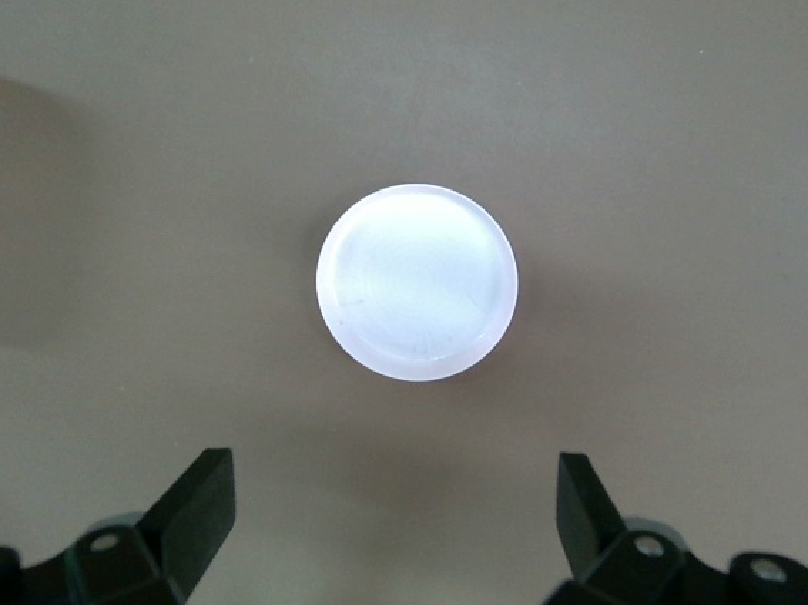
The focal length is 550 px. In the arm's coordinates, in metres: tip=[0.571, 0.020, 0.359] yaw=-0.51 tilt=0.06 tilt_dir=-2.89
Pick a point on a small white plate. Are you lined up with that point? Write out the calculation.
Small white plate: pixel (415, 271)
Spot straight below the gripper: (437, 269)
Error right in the picture ≈ -0.021 m
Error up in the picture ≈ -0.001 m
Picture right, in the arm's axes = (cos(yaw), sin(yaw)) = (cos(-0.51), sin(-0.51)) = (0.873, -0.488)
Picture up, in the arm's axes = (-sin(yaw), cos(yaw)) = (0.488, 0.873)
Move = error right * picture right + error up * picture up = -0.021 * (0.873, -0.488) + (-0.001) * (0.488, 0.873) = (-0.019, 0.009) m
New position = tip + move = (0.571, 0.020) + (-0.019, 0.009) = (0.552, 0.029) m
Length of the move = sqrt((-0.019)^2 + 0.009^2) = 0.021 m
Lined up (within 0.02 m)? 0.021 >= 0.02, so no
